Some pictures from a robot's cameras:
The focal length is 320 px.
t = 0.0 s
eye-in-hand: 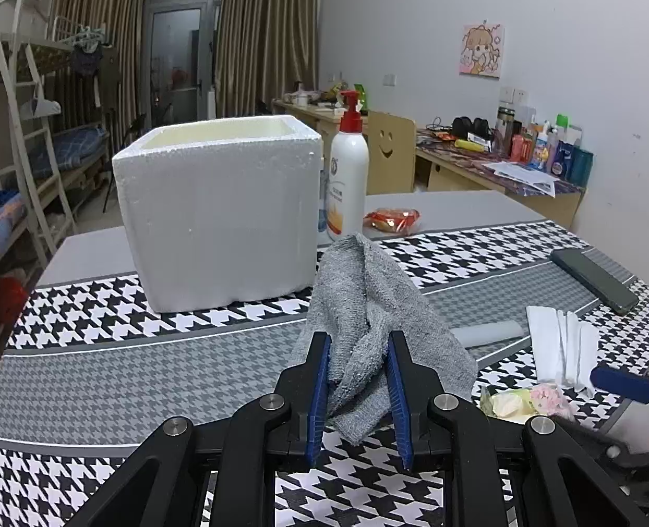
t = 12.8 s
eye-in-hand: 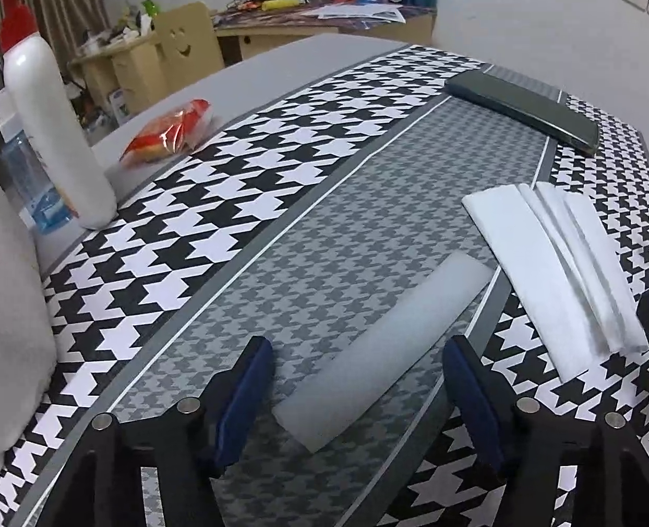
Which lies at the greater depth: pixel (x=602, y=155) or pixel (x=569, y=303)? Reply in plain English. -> It's pixel (x=602, y=155).
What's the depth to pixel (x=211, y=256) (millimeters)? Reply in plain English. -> Pixel (x=211, y=256) sits about 162 millimetres away.
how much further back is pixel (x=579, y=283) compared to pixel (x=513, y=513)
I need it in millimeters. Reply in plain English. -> I'd say 81 millimetres.
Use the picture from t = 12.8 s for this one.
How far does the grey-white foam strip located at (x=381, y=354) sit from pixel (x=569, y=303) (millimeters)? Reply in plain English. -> Approximately 93 millimetres.
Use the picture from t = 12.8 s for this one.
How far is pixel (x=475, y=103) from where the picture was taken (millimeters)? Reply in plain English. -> The depth is 252 millimetres.
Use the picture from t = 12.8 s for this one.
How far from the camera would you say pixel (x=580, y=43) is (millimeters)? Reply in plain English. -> 555 millimetres or so.
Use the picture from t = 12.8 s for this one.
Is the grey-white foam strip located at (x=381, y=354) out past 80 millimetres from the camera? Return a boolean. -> true
